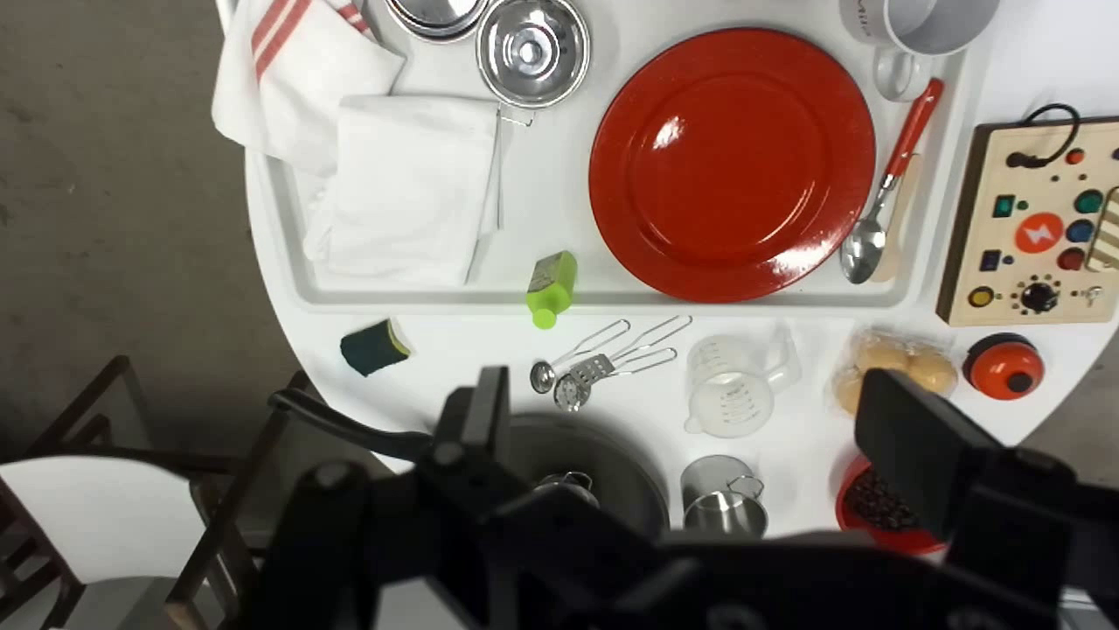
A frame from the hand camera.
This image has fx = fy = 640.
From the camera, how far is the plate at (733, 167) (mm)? 596 millimetres
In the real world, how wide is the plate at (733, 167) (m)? 0.255 metres
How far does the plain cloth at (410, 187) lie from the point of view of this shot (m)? 0.606 metres
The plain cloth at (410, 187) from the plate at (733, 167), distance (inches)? 11.9 inches
